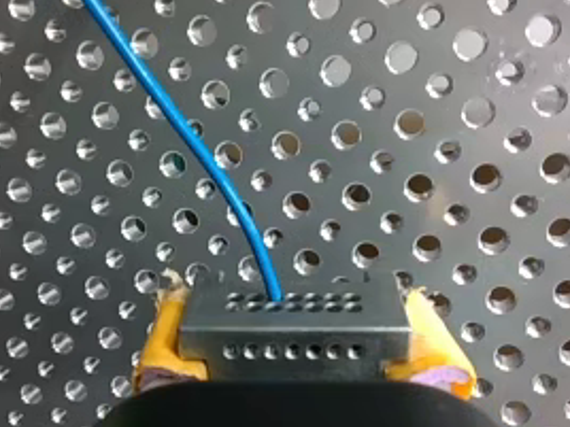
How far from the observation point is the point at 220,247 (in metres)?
0.224

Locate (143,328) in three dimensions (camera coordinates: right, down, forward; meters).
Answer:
(-0.052, 0.042, 0.235)

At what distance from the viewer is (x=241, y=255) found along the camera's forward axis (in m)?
0.221

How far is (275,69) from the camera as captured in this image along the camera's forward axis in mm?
204

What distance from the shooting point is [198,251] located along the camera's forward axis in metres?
0.224

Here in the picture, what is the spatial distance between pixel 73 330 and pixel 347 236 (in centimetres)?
11.1

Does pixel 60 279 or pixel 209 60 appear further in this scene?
pixel 60 279

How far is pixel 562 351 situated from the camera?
21.1 centimetres

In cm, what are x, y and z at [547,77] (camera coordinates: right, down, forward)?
(7.6, -4.0, 18.8)

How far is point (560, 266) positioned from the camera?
0.200 metres

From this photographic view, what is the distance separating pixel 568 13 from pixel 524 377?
0.113 m

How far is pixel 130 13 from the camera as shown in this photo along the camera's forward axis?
0.209 m

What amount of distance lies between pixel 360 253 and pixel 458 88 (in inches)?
2.45

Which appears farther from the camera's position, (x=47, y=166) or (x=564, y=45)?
(x=47, y=166)

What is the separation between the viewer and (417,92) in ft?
0.645

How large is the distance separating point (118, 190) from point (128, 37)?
0.052 meters

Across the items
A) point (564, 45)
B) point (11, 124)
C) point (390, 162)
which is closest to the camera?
point (564, 45)

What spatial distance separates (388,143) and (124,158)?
0.090 metres

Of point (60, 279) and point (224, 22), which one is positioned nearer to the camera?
point (224, 22)

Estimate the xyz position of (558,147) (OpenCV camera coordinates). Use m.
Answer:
(0.081, -0.020, 0.192)

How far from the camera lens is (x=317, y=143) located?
206 millimetres

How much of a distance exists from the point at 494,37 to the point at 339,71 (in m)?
0.046

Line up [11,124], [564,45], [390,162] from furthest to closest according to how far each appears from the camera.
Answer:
[11,124] → [390,162] → [564,45]
